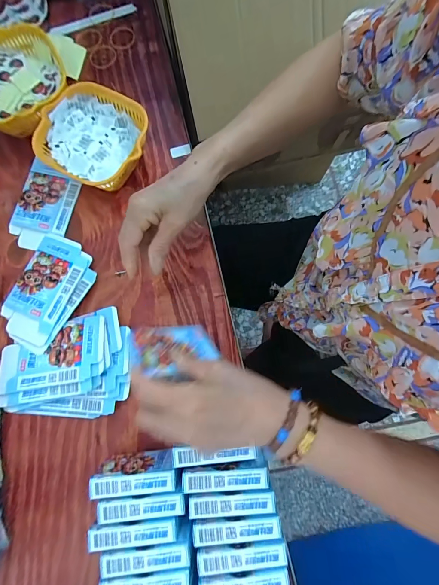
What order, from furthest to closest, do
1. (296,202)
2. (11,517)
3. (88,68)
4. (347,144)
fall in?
(296,202) → (347,144) → (88,68) → (11,517)

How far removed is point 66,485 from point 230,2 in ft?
2.049

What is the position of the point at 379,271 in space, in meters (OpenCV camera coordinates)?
(0.138, -0.018, 0.248)

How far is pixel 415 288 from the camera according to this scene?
21.0 cm

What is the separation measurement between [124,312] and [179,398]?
0.207 meters

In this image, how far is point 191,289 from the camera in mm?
413

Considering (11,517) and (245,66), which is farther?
(245,66)

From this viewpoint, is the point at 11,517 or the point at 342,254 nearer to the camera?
the point at 342,254

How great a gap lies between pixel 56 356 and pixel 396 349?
38.8 centimetres

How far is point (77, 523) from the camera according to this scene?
1.201 feet

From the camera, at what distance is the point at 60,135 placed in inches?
16.22

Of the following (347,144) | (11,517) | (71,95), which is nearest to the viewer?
(11,517)

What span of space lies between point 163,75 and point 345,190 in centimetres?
85.6

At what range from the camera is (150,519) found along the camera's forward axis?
303mm

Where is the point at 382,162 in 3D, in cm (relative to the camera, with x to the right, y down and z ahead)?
(12.7, -10.2, 22.4)

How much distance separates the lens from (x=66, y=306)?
39.8 centimetres

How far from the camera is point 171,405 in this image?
23.6 cm

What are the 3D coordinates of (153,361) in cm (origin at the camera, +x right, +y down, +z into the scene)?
(-6.4, 6.8, 28.0)

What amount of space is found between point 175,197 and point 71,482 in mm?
387

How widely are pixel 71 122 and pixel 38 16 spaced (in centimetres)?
27.3

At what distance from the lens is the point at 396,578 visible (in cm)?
62.8

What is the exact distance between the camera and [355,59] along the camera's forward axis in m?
0.283

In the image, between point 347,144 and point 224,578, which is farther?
point 347,144
